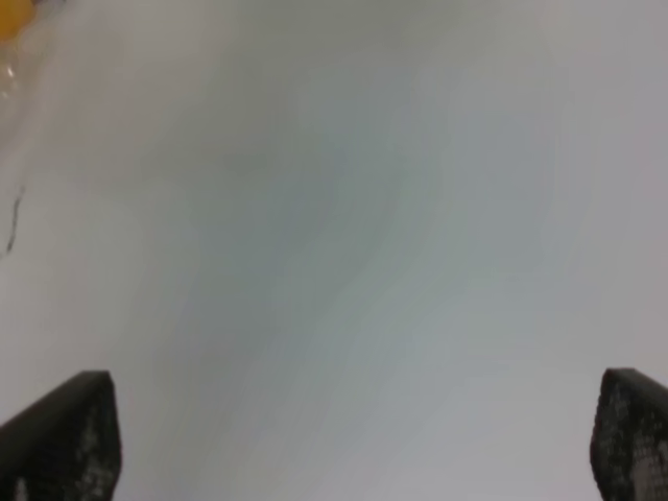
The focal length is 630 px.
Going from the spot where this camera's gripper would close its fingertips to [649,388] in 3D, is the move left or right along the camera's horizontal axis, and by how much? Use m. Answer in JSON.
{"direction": "right", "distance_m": 0.051}

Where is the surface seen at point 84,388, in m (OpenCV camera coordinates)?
(-0.042, 0.023, 0.106)

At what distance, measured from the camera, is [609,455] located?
113mm

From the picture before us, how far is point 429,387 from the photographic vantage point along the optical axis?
372 mm

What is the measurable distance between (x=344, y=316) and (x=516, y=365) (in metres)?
0.108

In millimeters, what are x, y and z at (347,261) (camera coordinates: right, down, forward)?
(6, 6, 377)

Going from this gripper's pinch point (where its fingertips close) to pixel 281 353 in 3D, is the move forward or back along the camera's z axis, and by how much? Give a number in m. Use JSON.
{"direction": "forward", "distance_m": 0.242}

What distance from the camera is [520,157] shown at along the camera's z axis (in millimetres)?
407

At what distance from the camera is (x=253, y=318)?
36.3 cm

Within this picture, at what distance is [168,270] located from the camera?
360mm

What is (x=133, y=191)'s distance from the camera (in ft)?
1.195

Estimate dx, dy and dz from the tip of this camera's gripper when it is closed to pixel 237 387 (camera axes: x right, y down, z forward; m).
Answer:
(-0.058, 0.046, 0.234)

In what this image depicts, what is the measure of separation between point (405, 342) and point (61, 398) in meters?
0.287

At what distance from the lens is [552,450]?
0.378 meters

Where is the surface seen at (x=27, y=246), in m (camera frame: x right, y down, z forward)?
(-0.169, -0.003, 0.351)

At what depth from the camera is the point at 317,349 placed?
366mm

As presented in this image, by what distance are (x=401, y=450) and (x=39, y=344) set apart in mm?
206

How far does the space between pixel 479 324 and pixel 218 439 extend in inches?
6.51

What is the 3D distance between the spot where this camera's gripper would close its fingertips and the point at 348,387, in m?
0.249

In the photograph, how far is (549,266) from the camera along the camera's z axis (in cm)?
39.8

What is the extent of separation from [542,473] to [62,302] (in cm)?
28.9

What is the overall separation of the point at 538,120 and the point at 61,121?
0.291 metres
